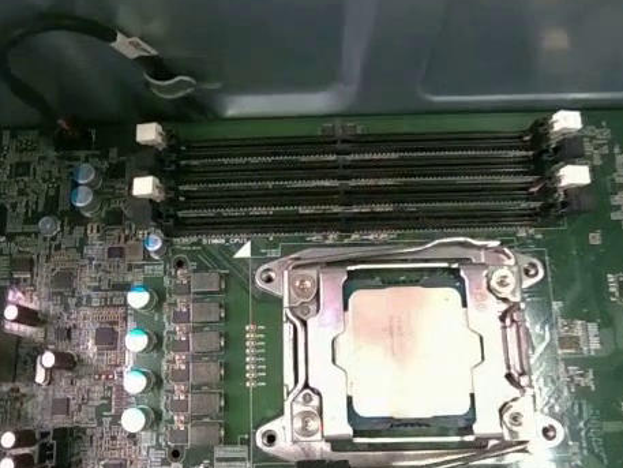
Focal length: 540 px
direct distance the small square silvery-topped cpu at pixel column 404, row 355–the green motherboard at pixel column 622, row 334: 79 mm
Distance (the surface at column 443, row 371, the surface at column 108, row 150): 148 mm
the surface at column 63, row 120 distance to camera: 193 mm
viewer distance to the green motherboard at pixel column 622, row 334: 190 mm
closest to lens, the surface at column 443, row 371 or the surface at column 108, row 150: the surface at column 443, row 371
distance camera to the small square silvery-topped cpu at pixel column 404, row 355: 179 mm
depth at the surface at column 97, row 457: 175 mm
